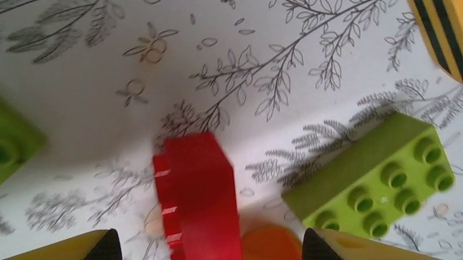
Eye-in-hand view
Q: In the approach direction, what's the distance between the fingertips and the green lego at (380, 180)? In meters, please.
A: The green lego at (380, 180) is 0.033 meters ahead.
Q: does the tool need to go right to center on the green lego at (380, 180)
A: Yep.
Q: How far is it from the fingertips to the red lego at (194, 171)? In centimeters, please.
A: 2.2 centimeters away.
